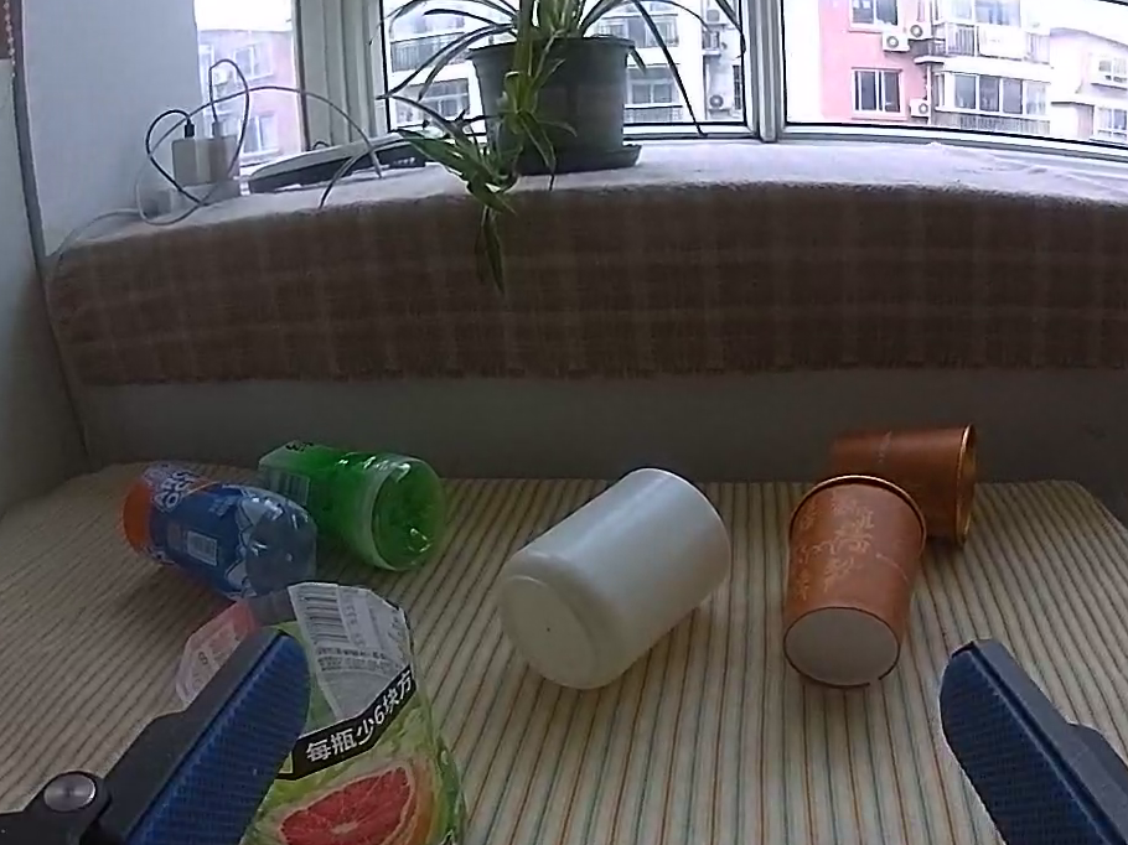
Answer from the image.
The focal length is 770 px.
**how far is it the potted plant seen at (521, 45) to the green bottle seen at (376, 503)
I need it in centimetres.**
32.4 centimetres

**Can the hand, opened 12 centimetres, get around the white cup seen at (630, 565)?**
yes

**Distance of the potted plant seen at (521, 45) from the lens? I need it in centimetres.**
48.7 centimetres

**Actual length of the white cup seen at (630, 565), please. I need it in centimetres.**
11.4 centimetres

**Between the green bottle seen at (376, 503) and the white cup seen at (630, 565), which is nearer the lens?**
the white cup

